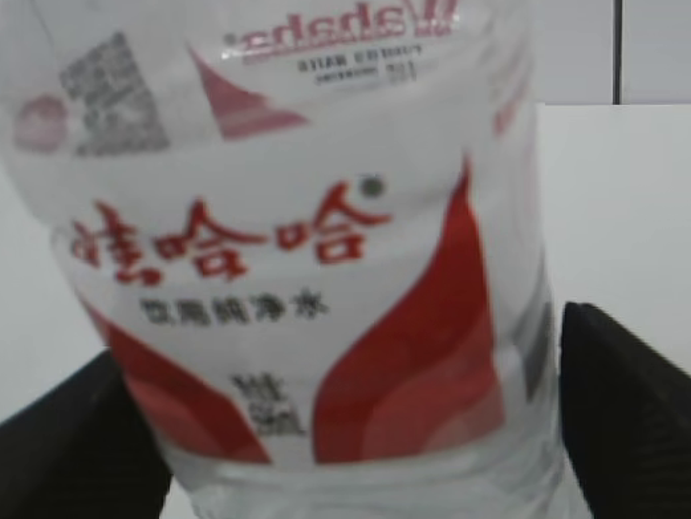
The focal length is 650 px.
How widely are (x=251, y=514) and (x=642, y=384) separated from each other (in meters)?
0.06

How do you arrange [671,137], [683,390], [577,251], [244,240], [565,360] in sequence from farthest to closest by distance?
[671,137] > [577,251] > [565,360] > [683,390] > [244,240]

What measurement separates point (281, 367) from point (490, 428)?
0.092ft

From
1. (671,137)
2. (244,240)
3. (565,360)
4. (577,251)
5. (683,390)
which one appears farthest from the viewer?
(671,137)

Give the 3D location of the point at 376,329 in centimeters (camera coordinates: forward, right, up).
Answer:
(6.7, 0.3, -0.7)

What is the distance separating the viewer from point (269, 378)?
73mm

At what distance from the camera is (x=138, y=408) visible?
0.10 metres

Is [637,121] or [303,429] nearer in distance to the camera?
[303,429]

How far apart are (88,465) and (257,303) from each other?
3.7cm

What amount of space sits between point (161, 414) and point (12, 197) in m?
0.36

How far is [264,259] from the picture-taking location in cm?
6.3

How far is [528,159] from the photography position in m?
0.31

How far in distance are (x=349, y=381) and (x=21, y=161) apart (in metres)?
0.42

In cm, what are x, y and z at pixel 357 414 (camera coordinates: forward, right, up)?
(7.5, 0.1, -1.7)

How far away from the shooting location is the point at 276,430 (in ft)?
0.26

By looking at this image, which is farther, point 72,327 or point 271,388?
point 72,327

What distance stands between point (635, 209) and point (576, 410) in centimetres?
17.8

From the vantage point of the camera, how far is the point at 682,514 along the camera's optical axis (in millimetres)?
78

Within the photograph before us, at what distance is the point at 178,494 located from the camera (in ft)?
0.68

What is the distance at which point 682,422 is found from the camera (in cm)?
8.0

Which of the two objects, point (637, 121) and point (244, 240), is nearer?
point (244, 240)

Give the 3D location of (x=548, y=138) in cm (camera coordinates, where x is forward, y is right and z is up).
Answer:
(32.1, 10.2, 6.1)

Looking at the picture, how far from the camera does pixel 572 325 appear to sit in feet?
0.36
